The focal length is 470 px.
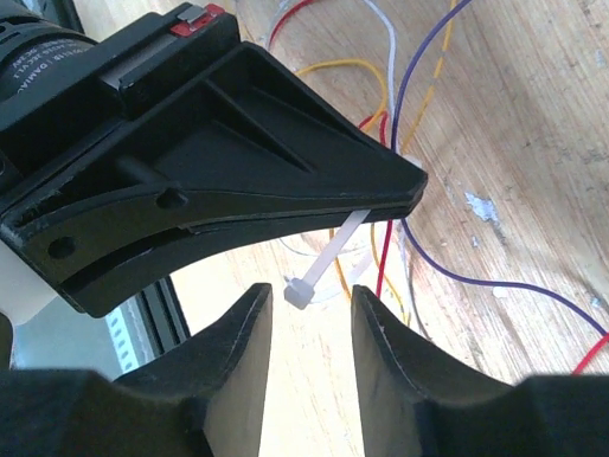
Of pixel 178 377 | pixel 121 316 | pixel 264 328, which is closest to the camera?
pixel 178 377

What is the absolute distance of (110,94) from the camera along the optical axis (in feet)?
0.464

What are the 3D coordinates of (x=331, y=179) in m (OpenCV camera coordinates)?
(0.009, -0.016, 0.150)

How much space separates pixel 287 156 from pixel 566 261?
4.31 inches

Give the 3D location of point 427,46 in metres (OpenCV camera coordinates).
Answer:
(0.053, -0.079, 0.201)

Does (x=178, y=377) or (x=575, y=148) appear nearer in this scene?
(x=178, y=377)

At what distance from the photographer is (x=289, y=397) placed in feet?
0.927

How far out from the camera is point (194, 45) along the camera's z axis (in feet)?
0.489

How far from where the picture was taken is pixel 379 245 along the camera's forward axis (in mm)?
227

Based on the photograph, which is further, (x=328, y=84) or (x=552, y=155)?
(x=328, y=84)

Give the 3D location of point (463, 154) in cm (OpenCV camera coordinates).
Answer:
(6.7, -3.1, 19.3)

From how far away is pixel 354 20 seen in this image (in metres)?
0.227

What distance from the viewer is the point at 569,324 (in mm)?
168

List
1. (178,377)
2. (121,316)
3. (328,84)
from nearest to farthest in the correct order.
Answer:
(178,377)
(328,84)
(121,316)

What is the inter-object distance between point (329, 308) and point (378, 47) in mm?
135

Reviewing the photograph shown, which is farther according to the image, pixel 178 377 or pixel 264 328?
pixel 264 328

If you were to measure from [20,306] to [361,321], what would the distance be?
0.434 feet

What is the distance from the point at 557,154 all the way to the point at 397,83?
79 mm

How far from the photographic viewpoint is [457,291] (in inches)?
7.84

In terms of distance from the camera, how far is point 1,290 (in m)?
0.163

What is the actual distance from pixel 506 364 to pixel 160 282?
0.911ft

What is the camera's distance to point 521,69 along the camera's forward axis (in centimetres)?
17.3

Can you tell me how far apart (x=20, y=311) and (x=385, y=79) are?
17.9cm
